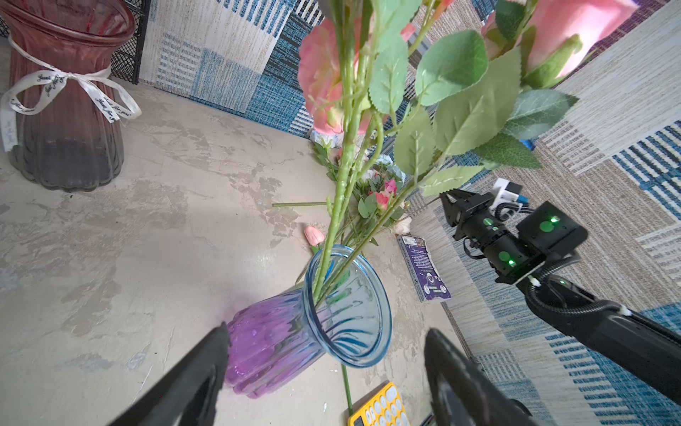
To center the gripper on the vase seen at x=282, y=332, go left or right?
Left
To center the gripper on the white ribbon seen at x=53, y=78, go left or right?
Left
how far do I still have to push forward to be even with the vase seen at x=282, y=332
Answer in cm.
9.8 cm
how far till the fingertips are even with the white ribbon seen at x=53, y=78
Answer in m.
0.181 m
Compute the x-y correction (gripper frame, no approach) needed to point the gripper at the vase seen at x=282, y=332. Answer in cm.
4.2 cm to the left, 12.3 cm down
